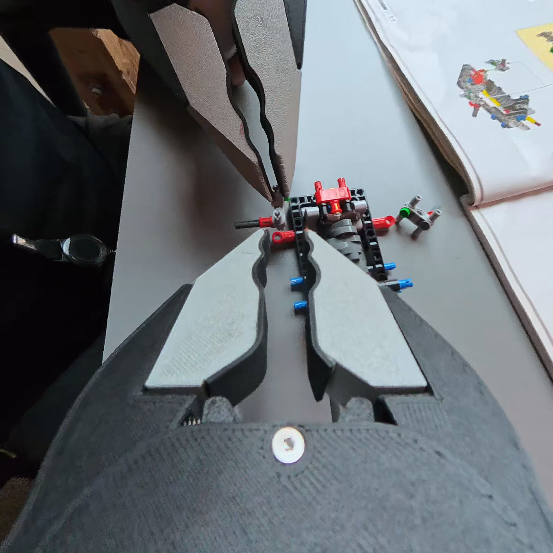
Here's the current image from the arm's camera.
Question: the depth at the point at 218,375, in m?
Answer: 0.068

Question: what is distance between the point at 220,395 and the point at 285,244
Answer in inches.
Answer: 5.4

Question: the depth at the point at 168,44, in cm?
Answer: 12.4

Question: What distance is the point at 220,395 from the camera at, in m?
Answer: 0.069

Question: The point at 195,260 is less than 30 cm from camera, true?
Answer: yes

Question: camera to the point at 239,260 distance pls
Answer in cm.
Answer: 10.9

